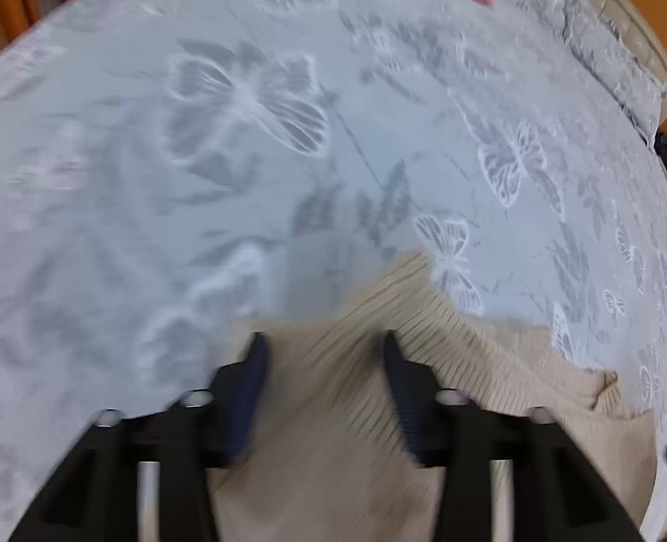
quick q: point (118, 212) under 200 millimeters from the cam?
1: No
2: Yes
2
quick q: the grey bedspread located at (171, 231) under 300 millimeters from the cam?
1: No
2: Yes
2
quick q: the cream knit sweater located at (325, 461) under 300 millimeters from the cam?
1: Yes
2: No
1
